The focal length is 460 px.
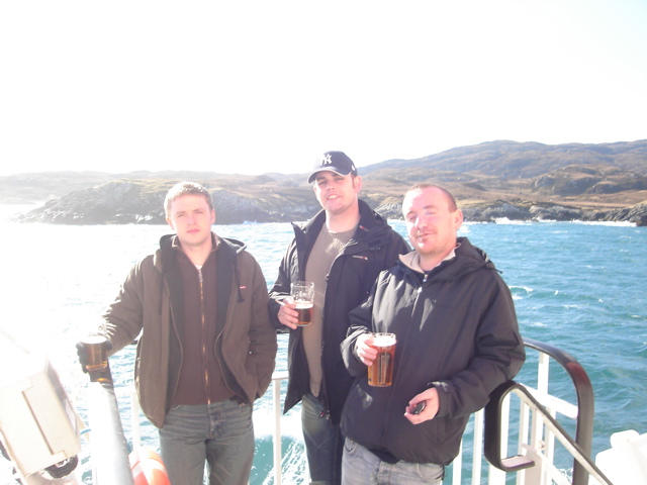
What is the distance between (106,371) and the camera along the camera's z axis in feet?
4.09

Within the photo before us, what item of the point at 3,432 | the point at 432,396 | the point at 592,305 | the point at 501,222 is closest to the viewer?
the point at 3,432

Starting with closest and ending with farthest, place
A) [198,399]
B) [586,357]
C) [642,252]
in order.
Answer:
[198,399] < [586,357] < [642,252]

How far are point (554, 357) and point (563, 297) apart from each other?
23542 millimetres

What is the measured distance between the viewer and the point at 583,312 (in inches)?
774

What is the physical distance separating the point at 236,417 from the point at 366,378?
723 millimetres

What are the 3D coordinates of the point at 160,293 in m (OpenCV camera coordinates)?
(-0.78, 0.24, 2.21)

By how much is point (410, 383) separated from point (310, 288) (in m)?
0.75

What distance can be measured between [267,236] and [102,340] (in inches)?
1916

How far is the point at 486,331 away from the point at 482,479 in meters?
6.93

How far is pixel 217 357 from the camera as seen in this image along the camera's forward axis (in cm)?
221

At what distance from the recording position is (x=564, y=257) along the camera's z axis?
36938 millimetres

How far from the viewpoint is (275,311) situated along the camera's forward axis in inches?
94.1

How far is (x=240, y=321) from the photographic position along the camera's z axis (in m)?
2.28

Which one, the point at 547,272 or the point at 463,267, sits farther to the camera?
the point at 547,272

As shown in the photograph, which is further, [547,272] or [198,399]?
[547,272]

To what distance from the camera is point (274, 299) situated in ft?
7.99

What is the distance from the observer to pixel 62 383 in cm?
102

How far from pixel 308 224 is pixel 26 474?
1859 mm

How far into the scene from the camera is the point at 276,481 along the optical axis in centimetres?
265

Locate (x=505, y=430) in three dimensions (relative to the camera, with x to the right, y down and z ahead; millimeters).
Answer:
(899, 929, 2275)

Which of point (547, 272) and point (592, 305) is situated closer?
point (592, 305)

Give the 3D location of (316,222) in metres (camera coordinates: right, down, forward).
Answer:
(-0.04, -0.11, 2.64)
